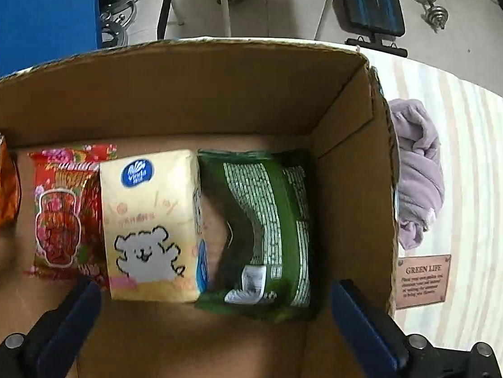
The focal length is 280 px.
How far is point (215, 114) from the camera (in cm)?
16.3
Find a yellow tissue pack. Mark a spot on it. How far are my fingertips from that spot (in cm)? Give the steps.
Where the fingertips would meet: at (218, 277), depth ~ 12.9 cm
Yellow tissue pack: at (149, 225), depth ~ 15.1 cm
Ahead = object depth - fingertip depth = 15.1 - 12.9 = 2.2 cm
Right of the fingertips ~ -3.9 cm
Down from the fingertips ~ -2.3 cm
Distance = sqrt(ahead**2 + right**2 + down**2) = sqrt(2.2**2 + (-3.9)**2 + (-2.3)**2) = 5.0 cm
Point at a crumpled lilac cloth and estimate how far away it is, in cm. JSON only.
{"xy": [419, 171], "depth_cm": 16.0}
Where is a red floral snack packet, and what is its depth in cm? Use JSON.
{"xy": [63, 211], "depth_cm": 17.1}
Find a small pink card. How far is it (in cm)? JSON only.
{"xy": [424, 279], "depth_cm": 18.7}
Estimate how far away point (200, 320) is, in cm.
19.3
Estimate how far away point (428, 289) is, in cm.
18.6
